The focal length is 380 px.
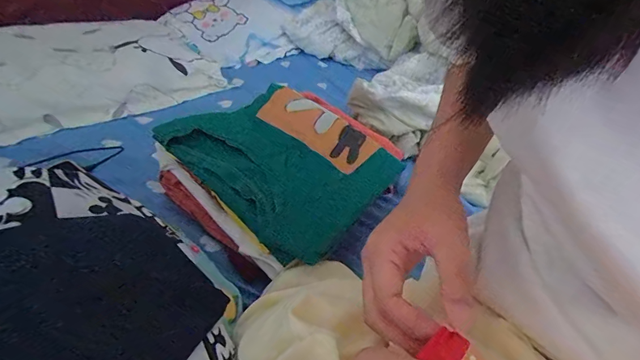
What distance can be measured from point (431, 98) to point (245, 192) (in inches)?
13.66

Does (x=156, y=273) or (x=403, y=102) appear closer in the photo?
(x=156, y=273)

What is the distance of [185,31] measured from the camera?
0.946 meters

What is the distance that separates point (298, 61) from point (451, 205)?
2.623 ft

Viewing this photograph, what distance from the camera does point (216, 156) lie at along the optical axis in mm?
471

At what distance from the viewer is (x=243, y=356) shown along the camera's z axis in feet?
0.949

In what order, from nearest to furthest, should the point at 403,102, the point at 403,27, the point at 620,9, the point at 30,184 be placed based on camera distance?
the point at 620,9 < the point at 30,184 < the point at 403,102 < the point at 403,27

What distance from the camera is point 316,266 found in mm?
400

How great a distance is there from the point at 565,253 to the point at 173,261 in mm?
292

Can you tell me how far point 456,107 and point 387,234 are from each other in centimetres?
11.8

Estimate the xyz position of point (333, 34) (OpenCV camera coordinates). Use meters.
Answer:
(0.035, -0.366, 0.953)

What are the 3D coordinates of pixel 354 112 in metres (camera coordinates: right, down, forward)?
(0.062, -0.123, 0.689)

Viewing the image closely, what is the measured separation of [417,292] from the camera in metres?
0.230

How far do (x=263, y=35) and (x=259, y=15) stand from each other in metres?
0.072

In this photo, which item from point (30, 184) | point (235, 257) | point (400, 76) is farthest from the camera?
point (400, 76)

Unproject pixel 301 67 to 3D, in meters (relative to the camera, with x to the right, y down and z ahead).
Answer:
(-0.048, -0.287, 0.966)

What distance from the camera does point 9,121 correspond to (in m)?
0.629

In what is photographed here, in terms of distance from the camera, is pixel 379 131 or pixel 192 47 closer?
pixel 379 131

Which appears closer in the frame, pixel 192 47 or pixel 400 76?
pixel 400 76

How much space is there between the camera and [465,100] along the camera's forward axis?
0.163 meters

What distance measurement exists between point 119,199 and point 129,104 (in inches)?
17.53

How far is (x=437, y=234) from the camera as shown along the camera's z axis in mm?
250

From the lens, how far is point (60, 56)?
72.7 cm
